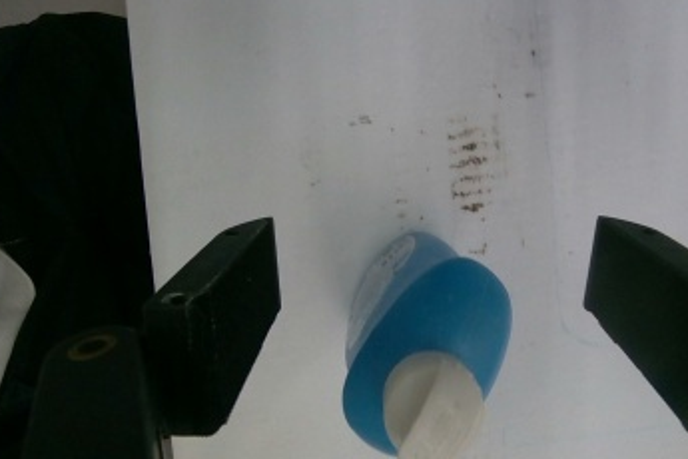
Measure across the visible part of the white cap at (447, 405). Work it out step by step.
Actual size ≈ 3.2 cm
Opposite edges: (383, 405), (483, 405)
Size in pixels = 483 − 383 = 100 px
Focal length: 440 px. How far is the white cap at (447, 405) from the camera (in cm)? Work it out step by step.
Depth = focal length × actual size / size in pixels = 440 × 3.2 / 100 = 14.1 cm
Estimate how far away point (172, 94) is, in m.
0.310
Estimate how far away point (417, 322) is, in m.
0.161
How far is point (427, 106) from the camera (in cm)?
32.2
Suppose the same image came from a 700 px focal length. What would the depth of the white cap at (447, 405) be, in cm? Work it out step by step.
Depth = focal length × actual size / size in pixels = 700 × 3.2 / 100 = 22.4 cm
